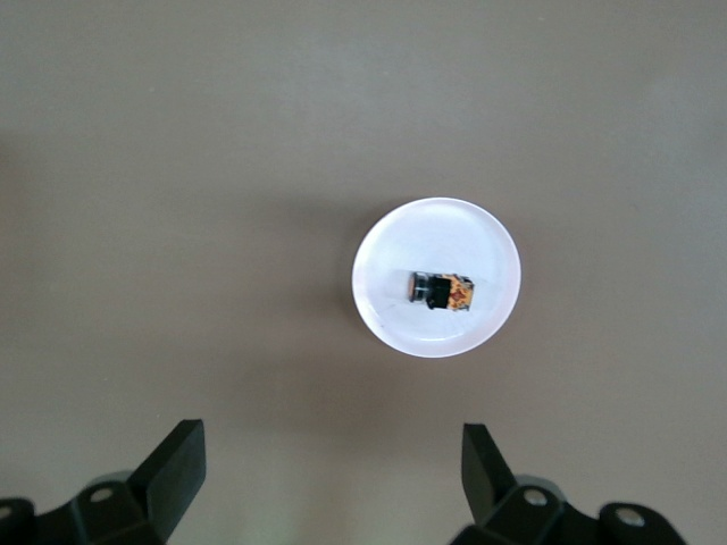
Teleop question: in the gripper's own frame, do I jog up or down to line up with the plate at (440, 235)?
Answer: up
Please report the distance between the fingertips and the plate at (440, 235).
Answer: 34.9 cm
